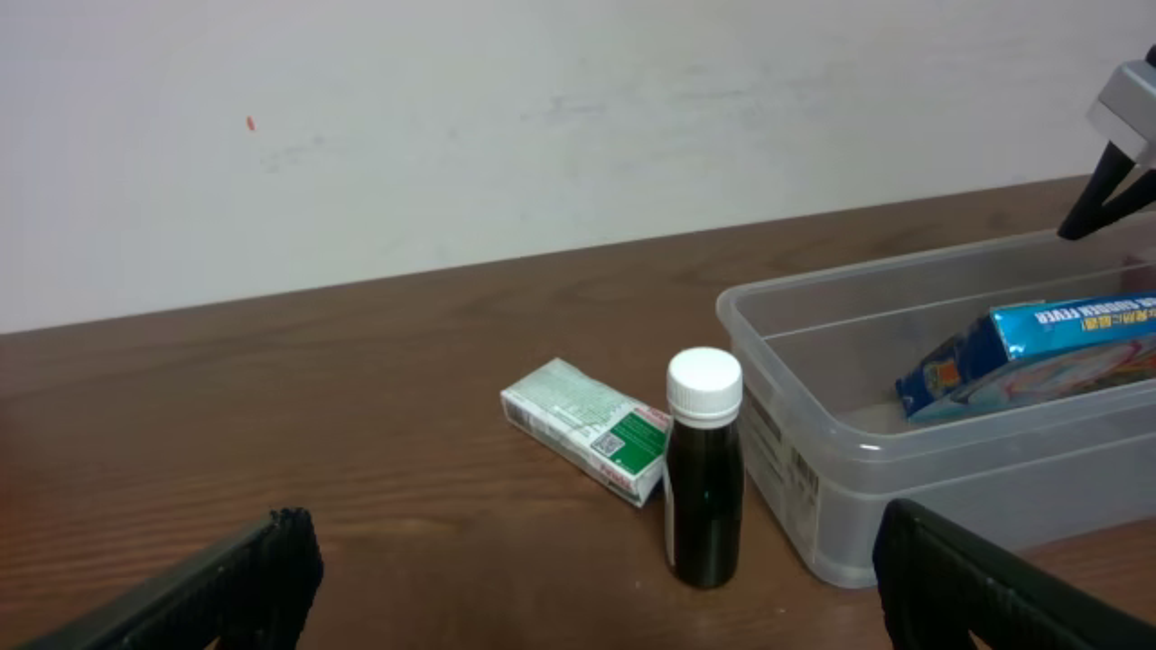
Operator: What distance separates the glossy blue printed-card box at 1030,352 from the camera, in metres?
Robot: 0.262 m
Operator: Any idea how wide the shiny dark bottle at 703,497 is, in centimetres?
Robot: 3.3 cm
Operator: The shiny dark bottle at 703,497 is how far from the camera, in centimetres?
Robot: 24.3 cm
